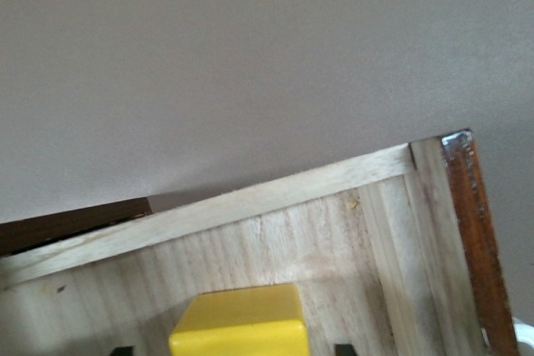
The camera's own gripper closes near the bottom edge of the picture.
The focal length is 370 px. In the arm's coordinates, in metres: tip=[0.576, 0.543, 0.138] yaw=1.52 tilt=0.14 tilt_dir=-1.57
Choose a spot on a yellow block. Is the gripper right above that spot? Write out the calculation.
Yellow block: at (241, 352)
Where the gripper would land: (234, 355)
Gap right in the picture ~ 0.009 m
Gap up in the picture ~ 0.016 m
Picture right, in the arm's axes = (cos(yaw), sin(yaw)) = (cos(1.52), sin(1.52)) = (0.051, 0.999)
Picture up, in the arm's axes = (-sin(yaw), cos(yaw)) = (-0.999, 0.051)
Move = gap right * picture right + gap up * picture up = 0.009 * (0.051, 0.999) + 0.016 * (-0.999, 0.051) = (-0.016, 0.010) m
New position = tip + move = (0.576, 0.543) + (-0.016, 0.010) = (0.560, 0.553) m
Length of the move = sqrt((-0.016)**2 + 0.010**2) = 0.019 m
Lined up (within 0.02 m)? 0.019 < 0.02, so yes
